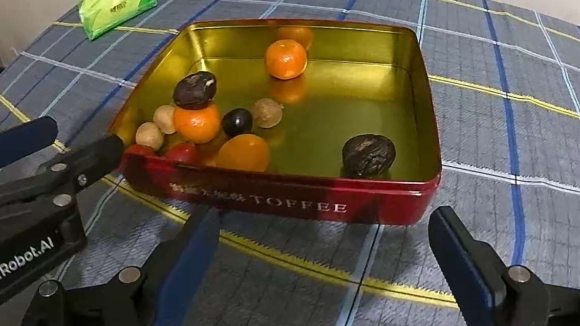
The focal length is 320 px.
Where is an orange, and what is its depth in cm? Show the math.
Pixel: (287, 60)
Opposite edges: (264, 59), (306, 59)
Span in pixels = 306 − 264 = 42 px
Physical span ≈ 4.0 cm
Depth = focal length × physical span / span in pixels = 320 × 4.0 / 42 = 30.5 cm
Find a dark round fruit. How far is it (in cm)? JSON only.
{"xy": [196, 90], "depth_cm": 22.0}
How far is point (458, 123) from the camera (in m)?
0.27
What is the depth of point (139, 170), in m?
0.19
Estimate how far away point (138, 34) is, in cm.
40.0
